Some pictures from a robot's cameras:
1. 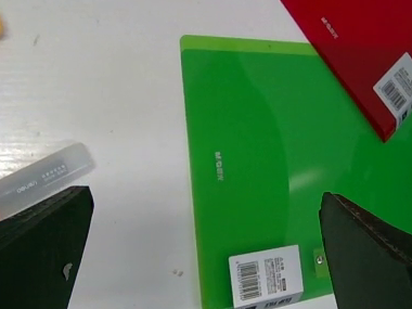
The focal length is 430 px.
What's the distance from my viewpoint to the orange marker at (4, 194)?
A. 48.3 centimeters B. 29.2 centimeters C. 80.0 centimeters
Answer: B
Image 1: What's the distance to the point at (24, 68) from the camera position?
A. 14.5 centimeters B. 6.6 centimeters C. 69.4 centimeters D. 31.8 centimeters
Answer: D
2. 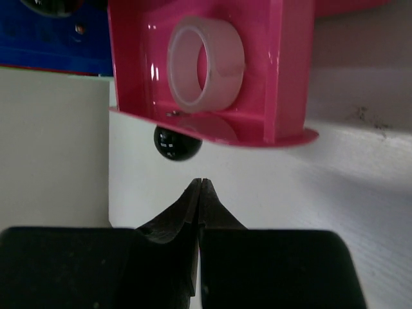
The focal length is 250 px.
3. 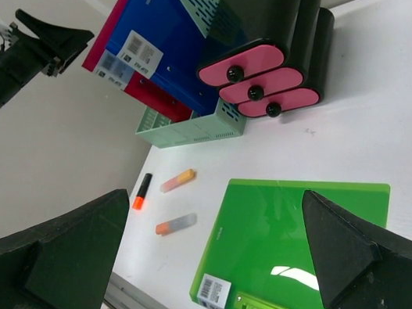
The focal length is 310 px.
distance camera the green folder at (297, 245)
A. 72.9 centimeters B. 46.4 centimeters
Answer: B
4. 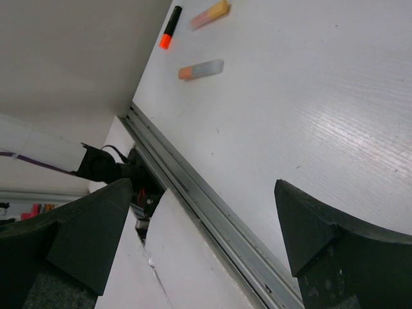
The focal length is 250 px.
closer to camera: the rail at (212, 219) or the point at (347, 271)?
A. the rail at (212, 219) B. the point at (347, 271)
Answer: B
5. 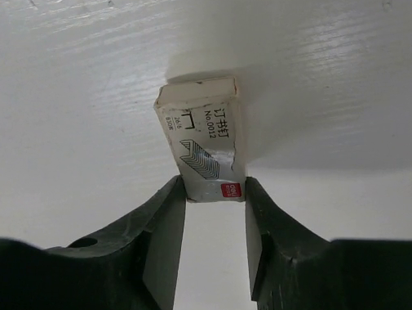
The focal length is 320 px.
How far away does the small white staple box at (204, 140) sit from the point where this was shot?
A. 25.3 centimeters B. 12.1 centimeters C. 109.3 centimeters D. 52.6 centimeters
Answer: B
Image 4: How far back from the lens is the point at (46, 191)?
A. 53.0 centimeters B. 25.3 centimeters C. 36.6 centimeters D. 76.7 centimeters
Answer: D
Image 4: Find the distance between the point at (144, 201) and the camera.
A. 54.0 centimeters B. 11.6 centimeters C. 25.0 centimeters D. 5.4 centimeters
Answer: A
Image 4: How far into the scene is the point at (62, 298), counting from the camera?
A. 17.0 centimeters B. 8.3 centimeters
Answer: B
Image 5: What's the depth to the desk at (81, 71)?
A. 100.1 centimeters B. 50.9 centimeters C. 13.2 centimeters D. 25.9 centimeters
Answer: C
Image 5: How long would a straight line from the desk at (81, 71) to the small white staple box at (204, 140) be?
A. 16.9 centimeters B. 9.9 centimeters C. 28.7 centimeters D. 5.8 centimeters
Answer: D
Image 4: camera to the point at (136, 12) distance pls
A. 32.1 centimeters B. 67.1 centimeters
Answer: B
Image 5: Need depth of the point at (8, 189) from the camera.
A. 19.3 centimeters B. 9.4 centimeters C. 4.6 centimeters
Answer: A
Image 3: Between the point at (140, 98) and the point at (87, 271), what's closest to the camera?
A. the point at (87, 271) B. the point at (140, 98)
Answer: A
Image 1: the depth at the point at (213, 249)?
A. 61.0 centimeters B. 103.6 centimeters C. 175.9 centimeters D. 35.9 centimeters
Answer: D
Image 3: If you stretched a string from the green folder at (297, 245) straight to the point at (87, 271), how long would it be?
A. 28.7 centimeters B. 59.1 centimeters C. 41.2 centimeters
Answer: C
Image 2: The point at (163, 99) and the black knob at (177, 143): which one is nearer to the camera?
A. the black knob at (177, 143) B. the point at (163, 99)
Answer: A
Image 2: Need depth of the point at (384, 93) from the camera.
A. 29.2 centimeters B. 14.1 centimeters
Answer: B
